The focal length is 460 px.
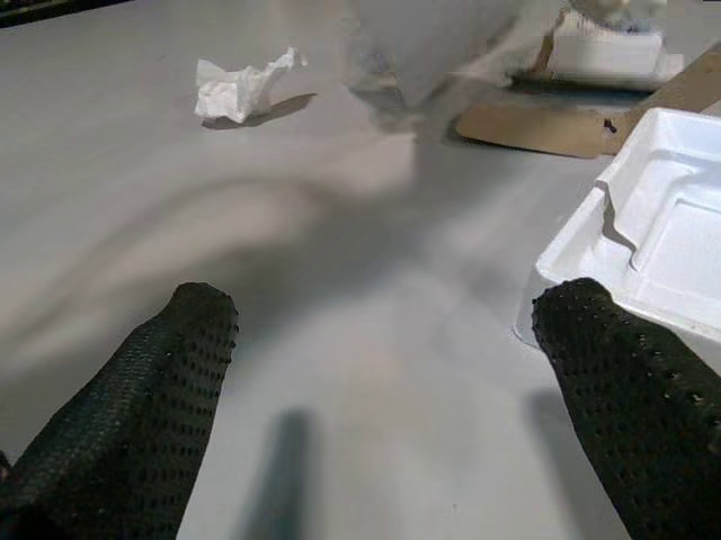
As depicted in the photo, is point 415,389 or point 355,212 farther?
point 355,212

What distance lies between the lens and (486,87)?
12.16 inches

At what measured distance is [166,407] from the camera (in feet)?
0.223

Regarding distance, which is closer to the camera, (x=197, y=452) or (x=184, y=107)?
(x=197, y=452)

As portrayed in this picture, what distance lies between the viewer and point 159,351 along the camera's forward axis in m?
0.070

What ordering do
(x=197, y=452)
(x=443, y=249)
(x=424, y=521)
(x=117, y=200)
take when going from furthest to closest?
(x=117, y=200) > (x=443, y=249) > (x=424, y=521) > (x=197, y=452)

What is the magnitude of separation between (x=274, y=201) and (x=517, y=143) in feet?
0.460

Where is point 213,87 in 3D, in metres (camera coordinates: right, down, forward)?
(-0.094, -0.111, 0.294)

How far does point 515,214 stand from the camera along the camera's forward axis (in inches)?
7.71

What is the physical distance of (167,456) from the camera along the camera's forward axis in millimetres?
69

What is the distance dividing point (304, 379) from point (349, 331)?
23mm

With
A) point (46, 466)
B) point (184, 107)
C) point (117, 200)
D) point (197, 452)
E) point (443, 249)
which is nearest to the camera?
point (46, 466)

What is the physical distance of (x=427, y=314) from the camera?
0.524ft

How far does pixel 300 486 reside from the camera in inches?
4.68

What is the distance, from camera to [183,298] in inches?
3.34

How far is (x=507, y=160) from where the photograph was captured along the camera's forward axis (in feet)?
0.758

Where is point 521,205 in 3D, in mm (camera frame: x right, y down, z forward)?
(70, -24, 200)

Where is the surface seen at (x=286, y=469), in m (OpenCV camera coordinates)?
(-0.020, 0.056, 0.123)

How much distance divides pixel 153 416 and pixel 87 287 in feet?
0.488

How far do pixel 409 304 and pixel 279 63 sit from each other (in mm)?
212

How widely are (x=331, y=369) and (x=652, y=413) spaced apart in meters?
0.096

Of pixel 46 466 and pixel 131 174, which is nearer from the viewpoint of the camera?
pixel 46 466

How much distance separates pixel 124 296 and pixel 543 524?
0.163 meters
